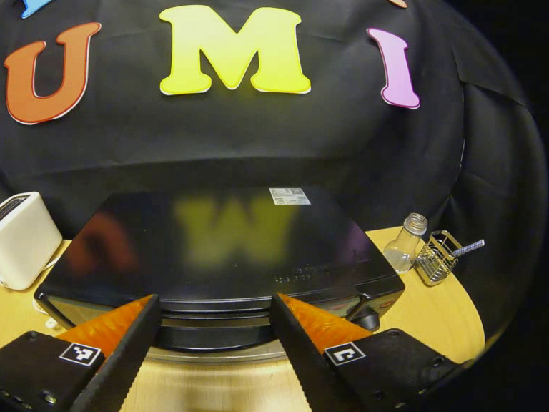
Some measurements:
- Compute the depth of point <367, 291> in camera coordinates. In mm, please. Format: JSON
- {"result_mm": 158}
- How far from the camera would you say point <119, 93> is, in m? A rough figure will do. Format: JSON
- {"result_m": 0.34}
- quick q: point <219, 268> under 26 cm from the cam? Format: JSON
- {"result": true}
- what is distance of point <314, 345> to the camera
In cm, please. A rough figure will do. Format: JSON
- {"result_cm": 8}
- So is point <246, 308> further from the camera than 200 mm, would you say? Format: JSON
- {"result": false}
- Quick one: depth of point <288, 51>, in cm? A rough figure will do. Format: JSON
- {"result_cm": 40}
